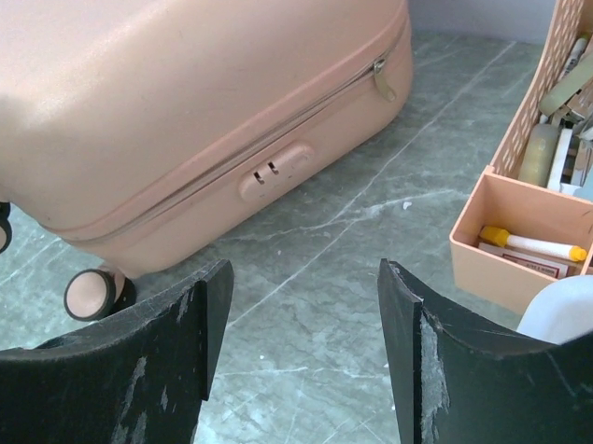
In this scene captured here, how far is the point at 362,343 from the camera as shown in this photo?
354 millimetres

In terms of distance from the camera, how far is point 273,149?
1.204ft

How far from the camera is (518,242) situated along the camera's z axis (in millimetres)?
304

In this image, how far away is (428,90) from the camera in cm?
47.4

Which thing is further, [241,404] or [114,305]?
[114,305]

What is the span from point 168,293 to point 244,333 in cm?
30.7

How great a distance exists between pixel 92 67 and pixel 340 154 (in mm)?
232

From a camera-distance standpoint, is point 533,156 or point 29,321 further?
point 29,321

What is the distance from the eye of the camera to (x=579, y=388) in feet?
0.126

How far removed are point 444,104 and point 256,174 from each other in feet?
0.779

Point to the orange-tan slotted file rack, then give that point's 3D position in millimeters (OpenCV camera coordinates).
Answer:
(533,215), at (180, -5, 296)

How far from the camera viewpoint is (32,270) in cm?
56.4

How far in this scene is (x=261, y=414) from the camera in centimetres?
35.5

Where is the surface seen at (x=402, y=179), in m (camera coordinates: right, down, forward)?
(0.113, -0.045, 0.424)

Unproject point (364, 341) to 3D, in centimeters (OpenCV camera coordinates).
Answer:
(6.0, 10.5, 35.4)

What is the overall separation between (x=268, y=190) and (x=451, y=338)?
334mm

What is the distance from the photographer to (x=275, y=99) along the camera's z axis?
1.095 ft

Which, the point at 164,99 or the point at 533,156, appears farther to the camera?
the point at 533,156
